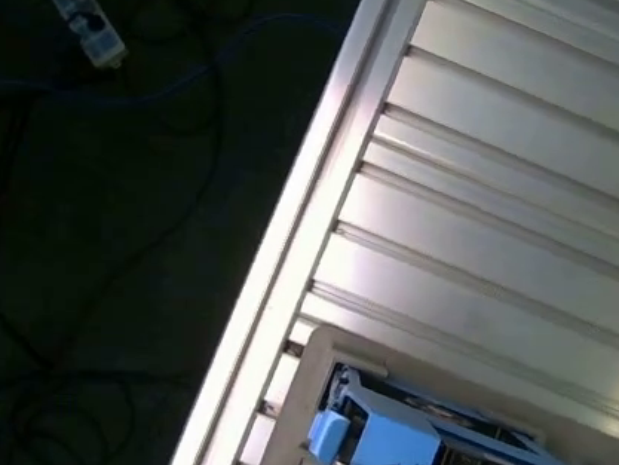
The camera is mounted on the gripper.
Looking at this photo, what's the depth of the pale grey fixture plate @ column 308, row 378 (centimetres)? 34.7 centimeters.
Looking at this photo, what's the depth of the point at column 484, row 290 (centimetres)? 35.4 centimeters.
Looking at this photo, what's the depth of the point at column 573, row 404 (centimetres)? 34.2 centimeters.
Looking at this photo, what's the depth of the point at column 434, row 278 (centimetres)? 35.7 centimeters.
